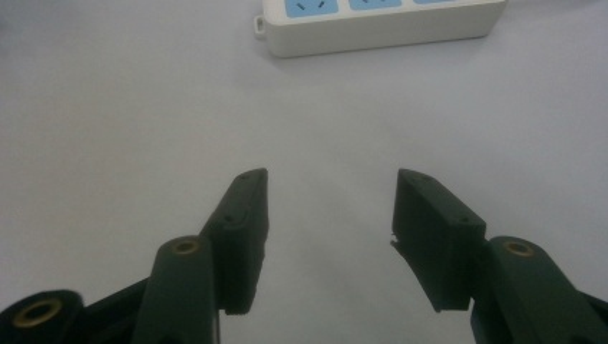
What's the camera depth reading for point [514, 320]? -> 5.3 centimeters
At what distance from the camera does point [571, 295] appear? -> 5.4 centimeters
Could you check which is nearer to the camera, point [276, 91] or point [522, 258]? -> Point [522, 258]
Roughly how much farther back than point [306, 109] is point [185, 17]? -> 4.7 centimeters
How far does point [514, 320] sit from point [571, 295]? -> 1.1 centimeters
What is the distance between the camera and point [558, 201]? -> 17.0 centimeters
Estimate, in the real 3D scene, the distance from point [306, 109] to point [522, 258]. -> 15.8 centimeters
